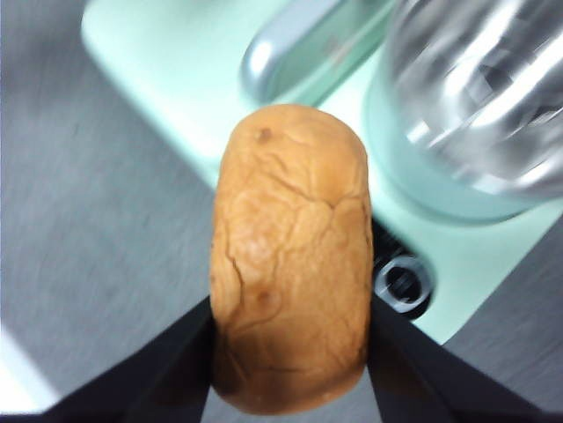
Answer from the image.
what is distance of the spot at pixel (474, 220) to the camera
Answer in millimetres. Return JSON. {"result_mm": 273}
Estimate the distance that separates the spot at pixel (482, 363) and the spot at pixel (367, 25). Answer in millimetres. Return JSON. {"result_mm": 275}
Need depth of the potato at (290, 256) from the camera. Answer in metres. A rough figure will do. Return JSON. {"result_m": 0.10}
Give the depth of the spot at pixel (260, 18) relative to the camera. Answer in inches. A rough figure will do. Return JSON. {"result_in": 11}
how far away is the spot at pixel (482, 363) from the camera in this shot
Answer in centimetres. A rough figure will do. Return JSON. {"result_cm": 32}
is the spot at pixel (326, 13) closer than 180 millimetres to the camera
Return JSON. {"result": false}
